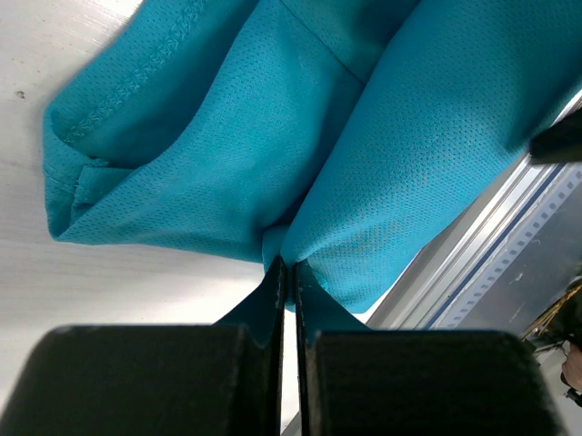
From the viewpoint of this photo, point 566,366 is 29.0 inches away.
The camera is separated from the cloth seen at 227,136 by 4.5 inches.
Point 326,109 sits 5.0 inches from the camera.
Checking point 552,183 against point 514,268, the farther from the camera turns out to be point 514,268.
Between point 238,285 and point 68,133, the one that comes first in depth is point 68,133.
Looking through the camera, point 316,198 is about 5.1 inches away.
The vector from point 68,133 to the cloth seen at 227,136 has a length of 1.8 inches.
